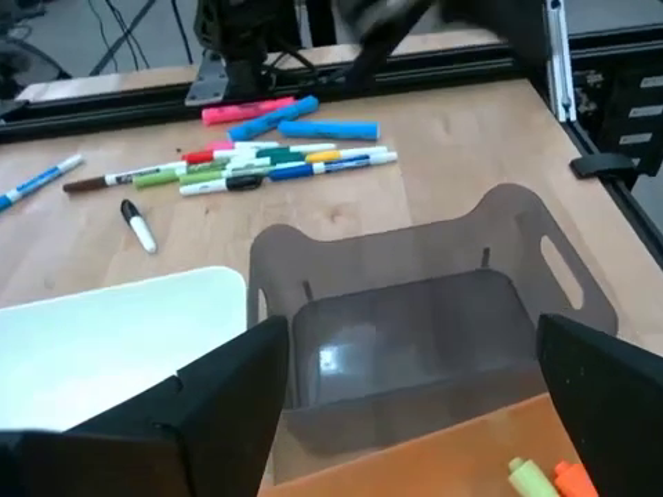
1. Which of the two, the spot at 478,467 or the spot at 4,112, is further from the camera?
the spot at 4,112
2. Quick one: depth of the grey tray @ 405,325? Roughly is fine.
33 cm
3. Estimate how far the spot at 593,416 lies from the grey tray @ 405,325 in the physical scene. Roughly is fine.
25 cm
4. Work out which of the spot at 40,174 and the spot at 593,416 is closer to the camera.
the spot at 593,416
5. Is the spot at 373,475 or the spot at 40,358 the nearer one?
the spot at 373,475
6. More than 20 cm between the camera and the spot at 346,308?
yep
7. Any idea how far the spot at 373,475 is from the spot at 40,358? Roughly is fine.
24 cm
